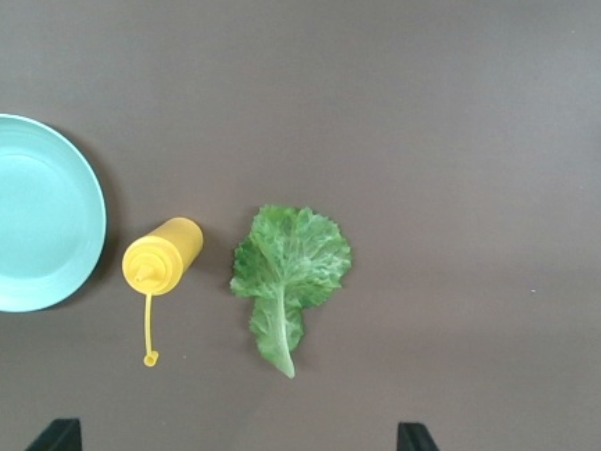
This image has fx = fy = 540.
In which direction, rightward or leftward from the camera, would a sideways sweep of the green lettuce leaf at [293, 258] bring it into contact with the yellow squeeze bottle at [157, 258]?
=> Leftward.
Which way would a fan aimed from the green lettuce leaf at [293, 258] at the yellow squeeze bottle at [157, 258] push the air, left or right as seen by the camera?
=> Left.
